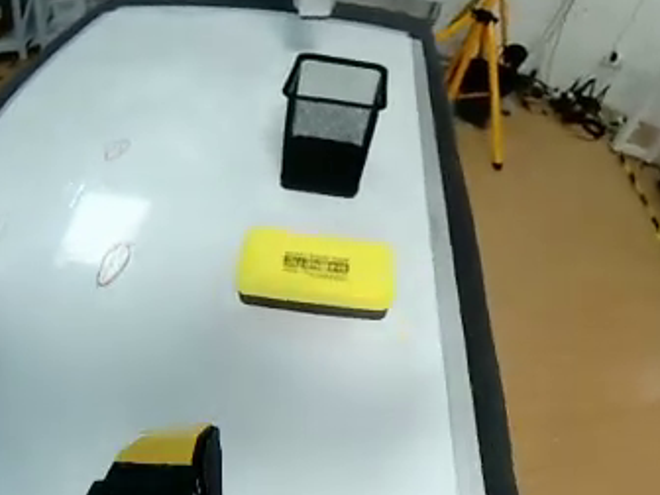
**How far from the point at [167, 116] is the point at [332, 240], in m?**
0.259 m.

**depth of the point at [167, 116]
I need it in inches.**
16.5 in.

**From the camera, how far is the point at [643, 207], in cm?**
171.6 cm.

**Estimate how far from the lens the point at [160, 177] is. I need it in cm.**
36.2 cm.

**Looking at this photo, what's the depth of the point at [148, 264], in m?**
0.305 m.

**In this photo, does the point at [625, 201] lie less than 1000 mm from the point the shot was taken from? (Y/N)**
N.

